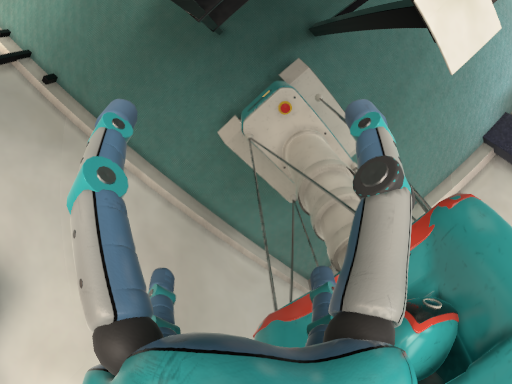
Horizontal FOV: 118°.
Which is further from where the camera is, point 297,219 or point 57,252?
point 297,219

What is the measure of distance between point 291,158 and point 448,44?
569mm

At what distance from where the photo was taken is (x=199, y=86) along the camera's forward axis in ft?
3.150

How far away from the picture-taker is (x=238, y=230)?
1.380m

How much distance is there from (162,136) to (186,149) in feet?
0.422

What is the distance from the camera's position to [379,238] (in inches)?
1.97

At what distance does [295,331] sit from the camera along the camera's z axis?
1.065 ft

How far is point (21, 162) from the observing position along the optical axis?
0.573 m

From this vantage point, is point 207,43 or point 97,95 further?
point 97,95

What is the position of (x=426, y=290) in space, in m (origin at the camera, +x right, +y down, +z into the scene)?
(0.209, 0.120, 0.238)

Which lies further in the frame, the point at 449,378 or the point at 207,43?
the point at 207,43

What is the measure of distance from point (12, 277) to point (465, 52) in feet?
3.427

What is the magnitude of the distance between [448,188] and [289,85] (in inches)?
47.78

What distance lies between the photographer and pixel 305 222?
137.7 centimetres

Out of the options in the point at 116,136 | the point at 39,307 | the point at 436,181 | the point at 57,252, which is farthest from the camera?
the point at 436,181

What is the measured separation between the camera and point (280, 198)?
128.1 centimetres

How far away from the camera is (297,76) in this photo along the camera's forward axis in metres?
0.844

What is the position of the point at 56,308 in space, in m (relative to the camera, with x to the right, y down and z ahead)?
(-0.516, 0.301, 0.448)

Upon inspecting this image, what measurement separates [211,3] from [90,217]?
20.66 inches

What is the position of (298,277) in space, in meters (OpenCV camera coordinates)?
(0.284, 0.572, 1.583)

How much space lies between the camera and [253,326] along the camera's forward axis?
1.004 meters

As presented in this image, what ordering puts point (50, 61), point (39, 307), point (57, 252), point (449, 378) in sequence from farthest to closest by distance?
point (50, 61) > point (57, 252) > point (39, 307) > point (449, 378)

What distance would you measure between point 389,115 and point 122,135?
1.258 m
